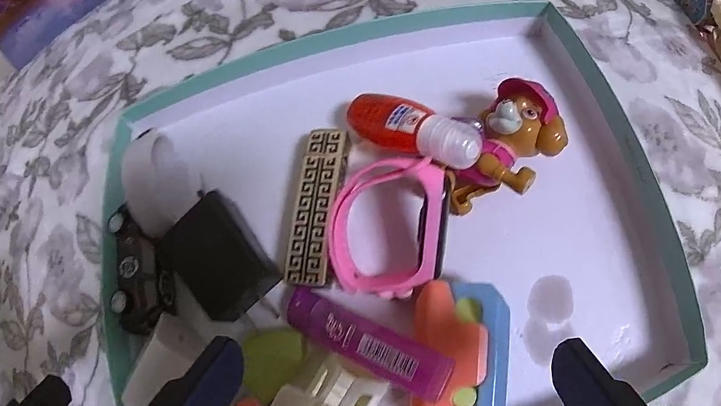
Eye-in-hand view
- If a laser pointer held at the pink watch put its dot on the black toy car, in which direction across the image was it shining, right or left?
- left
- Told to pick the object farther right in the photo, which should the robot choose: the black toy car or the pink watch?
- the pink watch
